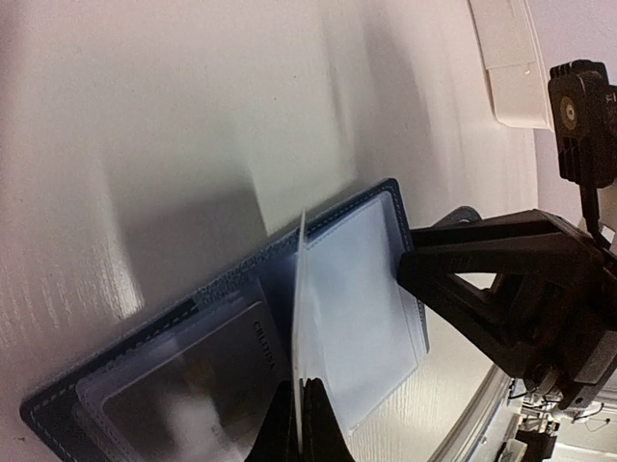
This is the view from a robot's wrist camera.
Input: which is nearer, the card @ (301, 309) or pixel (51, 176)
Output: Pixel (51, 176).
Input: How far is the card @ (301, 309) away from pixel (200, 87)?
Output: Roughly 0.076 meters.
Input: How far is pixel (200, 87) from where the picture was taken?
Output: Roughly 0.089 meters.
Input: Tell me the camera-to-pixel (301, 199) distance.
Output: Roughly 0.117 meters.
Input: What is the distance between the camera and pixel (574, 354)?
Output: Roughly 0.099 meters.
